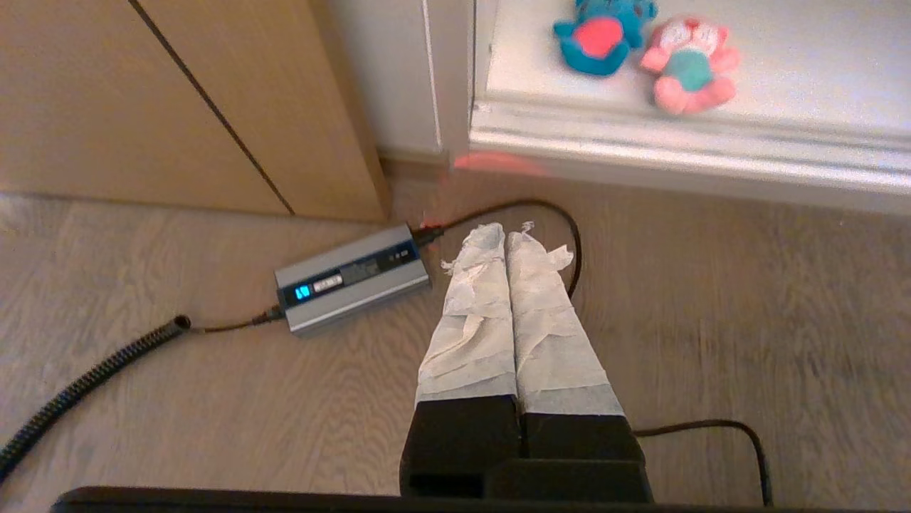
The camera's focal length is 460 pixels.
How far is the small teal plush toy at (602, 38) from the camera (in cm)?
74.7
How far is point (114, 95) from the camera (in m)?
0.52
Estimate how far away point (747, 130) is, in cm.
73.9
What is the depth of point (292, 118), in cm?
53.1
